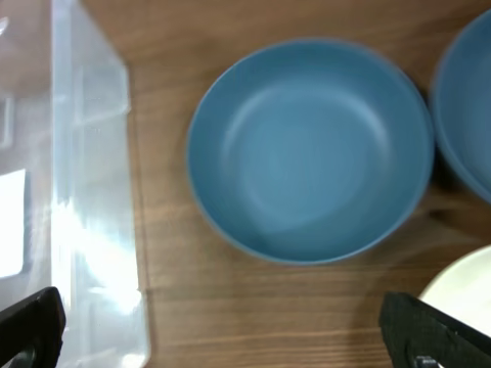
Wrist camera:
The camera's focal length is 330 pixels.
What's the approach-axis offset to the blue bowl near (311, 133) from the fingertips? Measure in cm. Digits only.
24.4
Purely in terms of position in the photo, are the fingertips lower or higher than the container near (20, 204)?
Lower
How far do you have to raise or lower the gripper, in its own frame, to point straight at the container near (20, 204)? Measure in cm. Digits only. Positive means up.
-11.4
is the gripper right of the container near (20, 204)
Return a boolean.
True
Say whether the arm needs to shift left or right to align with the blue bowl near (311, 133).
right
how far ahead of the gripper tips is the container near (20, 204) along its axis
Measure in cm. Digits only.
27.0
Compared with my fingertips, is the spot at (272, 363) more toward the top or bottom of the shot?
Bottom
